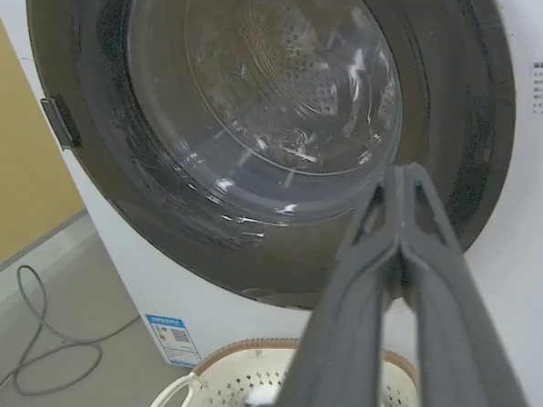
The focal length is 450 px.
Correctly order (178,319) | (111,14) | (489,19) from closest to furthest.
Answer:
(489,19) < (111,14) < (178,319)

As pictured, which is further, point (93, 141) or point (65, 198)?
point (65, 198)

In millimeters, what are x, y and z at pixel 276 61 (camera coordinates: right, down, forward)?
(3, -155, 487)

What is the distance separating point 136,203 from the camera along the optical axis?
0.582m

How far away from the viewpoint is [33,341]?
1.066 metres

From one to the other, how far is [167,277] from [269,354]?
180 mm

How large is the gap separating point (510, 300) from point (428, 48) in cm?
29.7

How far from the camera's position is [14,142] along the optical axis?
3.878 ft

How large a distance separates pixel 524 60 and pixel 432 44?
0.079 m

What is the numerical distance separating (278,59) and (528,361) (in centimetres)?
45.3

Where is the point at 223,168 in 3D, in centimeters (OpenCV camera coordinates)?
(-5.7, -4.4, 57.9)

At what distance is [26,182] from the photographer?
1.226m

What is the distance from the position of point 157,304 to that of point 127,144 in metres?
0.285

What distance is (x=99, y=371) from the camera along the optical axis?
3.031 feet

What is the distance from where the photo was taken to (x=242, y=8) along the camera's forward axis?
0.457m

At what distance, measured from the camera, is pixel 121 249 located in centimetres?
69.7

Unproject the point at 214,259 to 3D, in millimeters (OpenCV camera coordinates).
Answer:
(-64, 65, 572)

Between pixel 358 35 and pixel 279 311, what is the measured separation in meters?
0.376

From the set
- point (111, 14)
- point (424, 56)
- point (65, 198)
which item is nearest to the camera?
point (424, 56)

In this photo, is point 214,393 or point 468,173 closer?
point 468,173

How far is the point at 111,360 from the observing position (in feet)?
3.079

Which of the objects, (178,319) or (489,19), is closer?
(489,19)

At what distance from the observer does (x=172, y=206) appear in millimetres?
568
